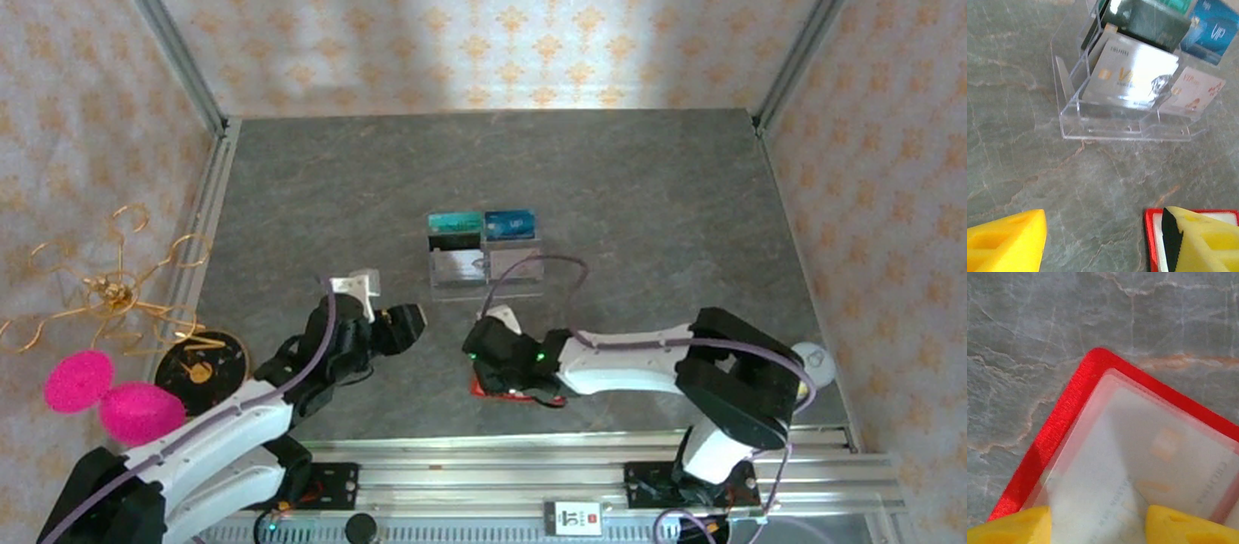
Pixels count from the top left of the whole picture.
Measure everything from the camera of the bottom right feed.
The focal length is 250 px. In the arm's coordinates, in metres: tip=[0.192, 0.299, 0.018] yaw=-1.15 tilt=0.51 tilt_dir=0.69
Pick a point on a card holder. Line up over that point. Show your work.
Card holder: pixel (1055, 423)
Going straight down, the gripper lands at: (1100, 517)
Offset right in the picture ≈ -0.018 m
Offset up in the picture ≈ 0.035 m
Picture right, in the arm's axes = (cos(yaw), sin(yaw)) = (cos(-1.15), sin(-1.15)) = (0.408, -0.913)
Picture up, in the arm's axes = (-sin(yaw), cos(yaw)) = (0.913, 0.408)
Move = offset right * picture right + offset up * picture up = -0.018 * (0.408, -0.913) + 0.035 * (0.913, 0.408) = (0.025, 0.031) m
Target = tip + move = (0.192, 0.299) + (0.025, 0.031) = (0.217, 0.330) m
Length of the move = sqrt(0.025^2 + 0.031^2) = 0.040 m
Lined up already (within 0.02 m)? 0.040 >= 0.02, so no
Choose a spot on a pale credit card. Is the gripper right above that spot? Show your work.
Pale credit card: pixel (1180, 464)
Going straight down, the gripper lands at: (1100, 517)
Offset right in the picture ≈ 0.029 m
Offset up in the picture ≈ 0.021 m
Picture right, in the arm's axes = (cos(yaw), sin(yaw)) = (cos(-1.15), sin(-1.15)) = (0.408, -0.913)
Picture up, in the arm's axes = (-sin(yaw), cos(yaw)) = (0.913, 0.408)
Move = offset right * picture right + offset up * picture up = 0.029 * (0.408, -0.913) + 0.021 * (0.913, 0.408) = (0.031, -0.018) m
Target = tip + move = (0.192, 0.299) + (0.031, -0.018) = (0.223, 0.281) m
Length of the move = sqrt(0.031^2 + (-0.018)^2) = 0.036 m
Lined up (within 0.02 m)? 0.036 >= 0.02, so no
